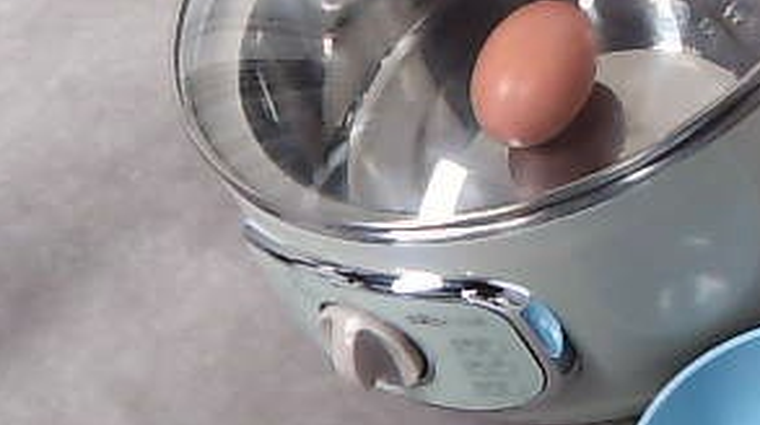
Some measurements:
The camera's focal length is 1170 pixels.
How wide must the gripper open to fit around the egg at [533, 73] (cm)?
That'd be about 4.4 cm.

